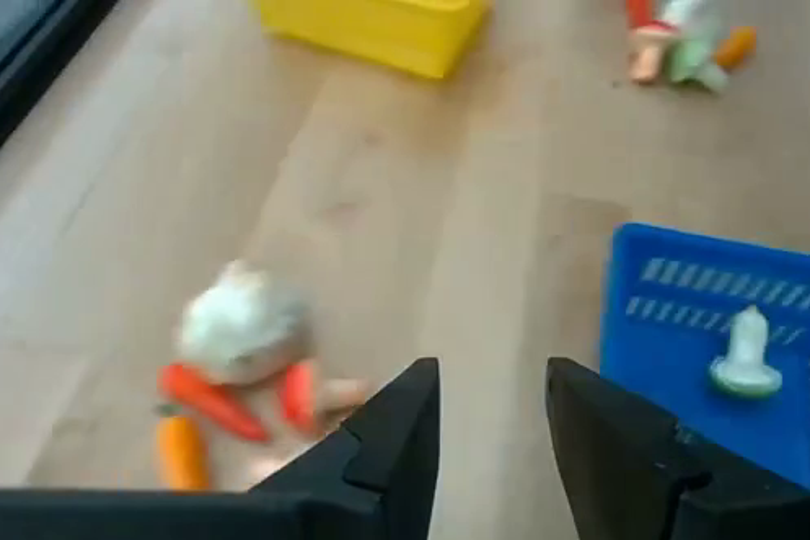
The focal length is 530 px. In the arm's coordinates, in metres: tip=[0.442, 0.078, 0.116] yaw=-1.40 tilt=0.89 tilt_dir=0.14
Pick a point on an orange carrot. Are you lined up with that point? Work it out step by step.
Orange carrot: pixel (180, 446)
Where the gripper would land, going straight down: (464, 497)
Error right in the picture ≈ -0.112 m
Error up in the picture ≈ 0.015 m
Picture right, in the arm's axes = (cos(yaw), sin(yaw)) = (cos(-1.40), sin(-1.40)) = (0.170, -0.985)
Picture up, in the arm's axes = (-sin(yaw), cos(yaw)) = (0.985, 0.170)
Move = error right * picture right + error up * picture up = -0.112 * (0.170, -0.985) + 0.015 * (0.985, 0.170) = (-0.004, 0.113) m
New position = tip + move = (0.442, 0.078) + (-0.004, 0.113) = (0.438, 0.191) m
Length of the move = sqrt((-0.004)^2 + 0.113^2) = 0.113 m
Lined up (within 0.02 m)? 0.113 >= 0.02, so no
